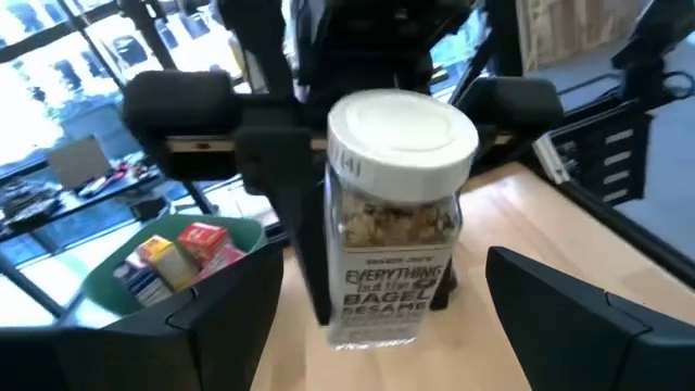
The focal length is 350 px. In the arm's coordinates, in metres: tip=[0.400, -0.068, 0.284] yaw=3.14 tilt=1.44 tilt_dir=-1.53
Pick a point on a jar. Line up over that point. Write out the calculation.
Jar: pixel (396, 217)
Spot straight below the gripper: (383, 260)
Gap right in the picture ≈ 0.008 m
Gap up in the picture ≈ 0.003 m
Picture right, in the arm's axes = (cos(yaw), sin(yaw)) = (cos(3.14), sin(3.14)) = (-1.000, 0.002)
Picture up, in the arm's axes = (-sin(yaw), cos(yaw)) = (-0.002, -1.000)
Move = gap right × picture right + gap up × picture up = 0.008 × (-1.000, 0.002) + 0.003 × (-0.002, -1.000) = (-0.008, -0.003) m
Goal = tip + move = (0.400, -0.068) + (-0.008, -0.003) = (0.392, -0.071) m
Distance to move = √((-0.008)² + (-0.003)²) = 0.009 m
Lined up before the move (within 0.02 m)? 0.009 < 0.02, so yes
